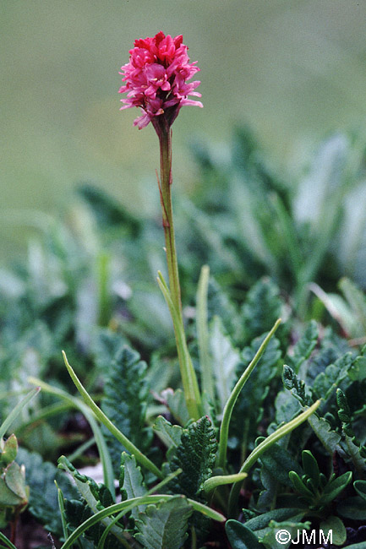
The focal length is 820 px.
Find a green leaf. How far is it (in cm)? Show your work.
Location: (127, 401)
Edges: (118, 472), (125, 345)
Apparent span = √((125 - 118)² + (472 - 345)²) = 127 px
Real span ≈ 3.5 cm
Distance = focal length × real span / apparent span = 820 × 3.5 / 127 = 22.6 cm
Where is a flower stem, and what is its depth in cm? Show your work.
Location: (173, 274)
Edges: (161, 133), (191, 416)
Apparent span = √((191 - 161)² + (416 - 133)²) = 285 px
Real span ≈ 7.0 cm
Distance = focal length × real span / apparent span = 820 × 7.0 / 285 = 20.1 cm
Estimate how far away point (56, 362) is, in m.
0.297
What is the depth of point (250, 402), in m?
0.222
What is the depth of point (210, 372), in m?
0.238
